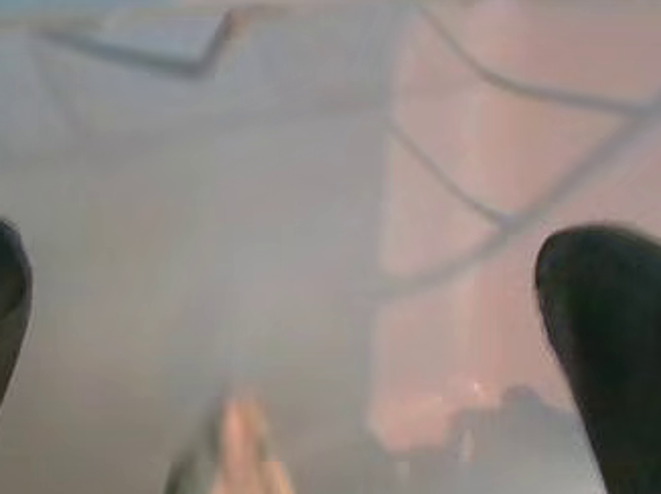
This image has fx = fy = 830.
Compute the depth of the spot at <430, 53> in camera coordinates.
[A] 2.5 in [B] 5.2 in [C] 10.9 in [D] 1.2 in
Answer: C
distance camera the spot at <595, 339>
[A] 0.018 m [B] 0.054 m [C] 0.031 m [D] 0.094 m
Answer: D
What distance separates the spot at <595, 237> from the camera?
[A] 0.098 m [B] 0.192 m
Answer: A
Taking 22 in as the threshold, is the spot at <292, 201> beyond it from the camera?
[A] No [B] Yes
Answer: A
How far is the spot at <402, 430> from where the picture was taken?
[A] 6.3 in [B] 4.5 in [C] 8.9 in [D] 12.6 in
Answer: D
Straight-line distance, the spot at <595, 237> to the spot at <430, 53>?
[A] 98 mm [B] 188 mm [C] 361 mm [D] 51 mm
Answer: B
